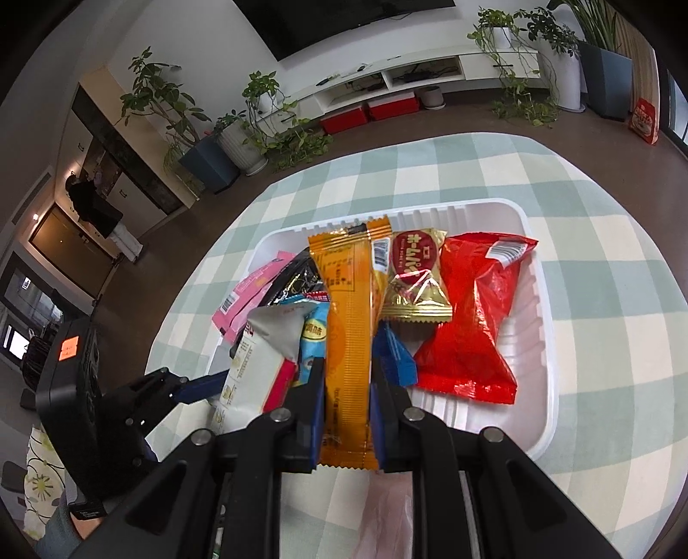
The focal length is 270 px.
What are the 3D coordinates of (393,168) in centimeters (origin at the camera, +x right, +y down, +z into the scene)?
(6.2, -16.6, 30.4)

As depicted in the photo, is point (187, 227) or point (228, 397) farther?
point (187, 227)

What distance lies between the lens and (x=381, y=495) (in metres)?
0.133

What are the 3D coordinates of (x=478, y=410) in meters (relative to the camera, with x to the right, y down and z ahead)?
(0.083, 0.069, 0.137)

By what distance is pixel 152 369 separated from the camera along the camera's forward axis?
1.054 ft

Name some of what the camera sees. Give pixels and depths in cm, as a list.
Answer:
- long orange packet [348,326]: 10.4 cm

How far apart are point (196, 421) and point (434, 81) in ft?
6.167

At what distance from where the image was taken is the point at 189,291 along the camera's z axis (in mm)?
377

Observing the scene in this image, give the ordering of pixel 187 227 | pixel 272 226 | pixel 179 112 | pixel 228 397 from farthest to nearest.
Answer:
1. pixel 187 227
2. pixel 179 112
3. pixel 272 226
4. pixel 228 397

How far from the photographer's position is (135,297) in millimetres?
2003

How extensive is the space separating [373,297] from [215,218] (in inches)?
83.41

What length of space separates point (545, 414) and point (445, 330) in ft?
0.252

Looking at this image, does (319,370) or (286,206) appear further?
(286,206)

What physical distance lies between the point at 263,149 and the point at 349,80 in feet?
2.885

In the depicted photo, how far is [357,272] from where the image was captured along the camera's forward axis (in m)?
0.110

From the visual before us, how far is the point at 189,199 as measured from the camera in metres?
2.392

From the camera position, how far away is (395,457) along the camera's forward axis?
0.064 m

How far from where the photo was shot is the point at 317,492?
5.87 inches
